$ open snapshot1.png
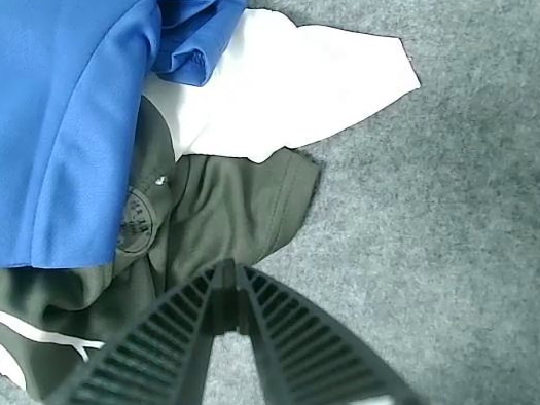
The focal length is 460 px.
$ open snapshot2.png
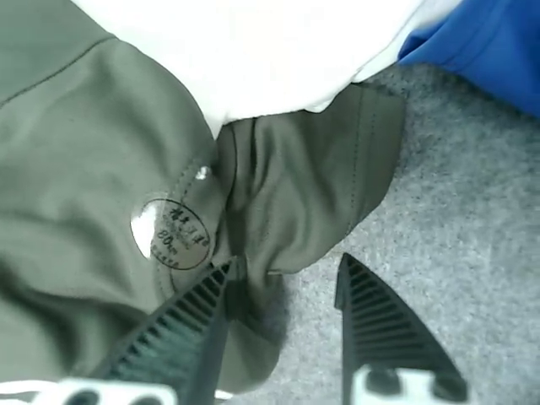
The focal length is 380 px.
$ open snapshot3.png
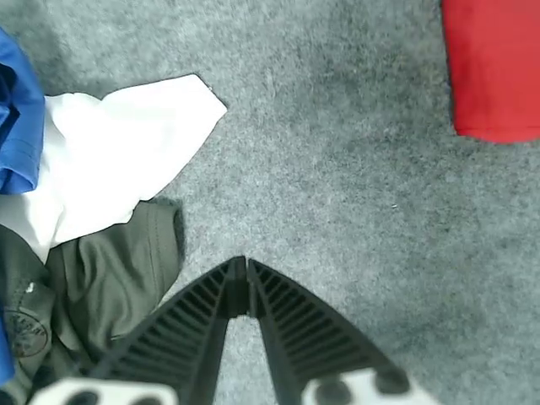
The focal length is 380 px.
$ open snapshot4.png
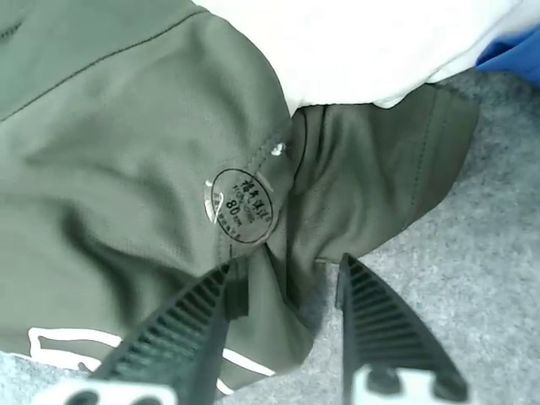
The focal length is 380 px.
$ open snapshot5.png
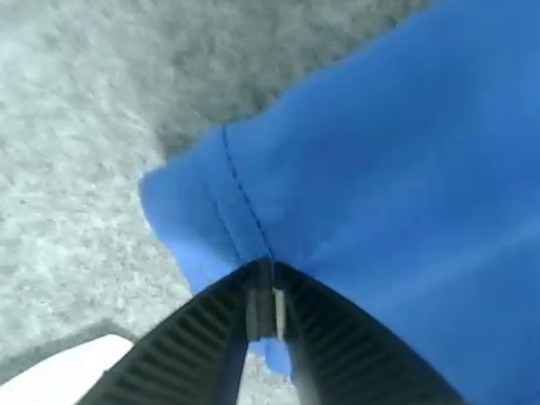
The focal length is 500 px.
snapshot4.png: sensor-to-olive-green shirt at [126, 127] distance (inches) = 5.5
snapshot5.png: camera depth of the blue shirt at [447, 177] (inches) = 5.0
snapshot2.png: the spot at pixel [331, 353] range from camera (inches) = 7.8
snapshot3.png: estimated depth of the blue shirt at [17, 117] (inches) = 8.4
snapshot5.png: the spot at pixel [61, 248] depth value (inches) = 5.9
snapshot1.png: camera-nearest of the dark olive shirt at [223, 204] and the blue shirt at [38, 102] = blue shirt
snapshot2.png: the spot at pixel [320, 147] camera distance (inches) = 6.6
